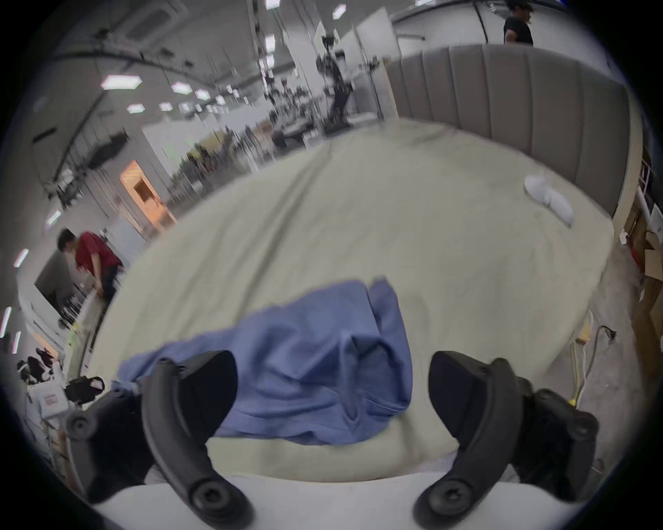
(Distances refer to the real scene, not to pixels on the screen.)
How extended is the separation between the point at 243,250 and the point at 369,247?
0.263 metres

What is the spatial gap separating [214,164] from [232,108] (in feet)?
6.775

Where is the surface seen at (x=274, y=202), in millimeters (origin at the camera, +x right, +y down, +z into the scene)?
(-155, -171, 501)

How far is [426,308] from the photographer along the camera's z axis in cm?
19.7

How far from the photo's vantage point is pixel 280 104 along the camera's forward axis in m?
2.794

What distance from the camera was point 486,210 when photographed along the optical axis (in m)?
0.252

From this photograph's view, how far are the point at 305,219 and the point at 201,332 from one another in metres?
0.289

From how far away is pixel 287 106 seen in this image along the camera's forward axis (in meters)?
2.898

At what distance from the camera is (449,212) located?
0.276 meters

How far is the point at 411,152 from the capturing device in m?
0.472

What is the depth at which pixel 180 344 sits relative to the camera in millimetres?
253

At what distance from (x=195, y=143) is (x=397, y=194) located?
7.890 metres

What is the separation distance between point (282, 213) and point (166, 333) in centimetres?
37.8

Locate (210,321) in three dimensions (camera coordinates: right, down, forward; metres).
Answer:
(-0.204, 0.095, 0.284)

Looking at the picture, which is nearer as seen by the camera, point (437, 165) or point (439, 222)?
point (439, 222)

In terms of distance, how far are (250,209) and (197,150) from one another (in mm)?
7423

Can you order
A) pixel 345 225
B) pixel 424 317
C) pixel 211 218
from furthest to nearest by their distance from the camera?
pixel 211 218 > pixel 345 225 > pixel 424 317

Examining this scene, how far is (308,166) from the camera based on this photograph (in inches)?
24.79

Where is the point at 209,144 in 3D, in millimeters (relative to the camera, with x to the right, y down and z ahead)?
(-4240, -4202, 5092)

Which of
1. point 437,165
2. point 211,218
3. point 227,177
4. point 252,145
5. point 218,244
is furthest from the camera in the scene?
point 252,145

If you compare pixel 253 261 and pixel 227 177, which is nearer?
pixel 253 261

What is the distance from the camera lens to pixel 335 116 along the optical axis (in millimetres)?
2014

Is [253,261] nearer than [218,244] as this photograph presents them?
Yes
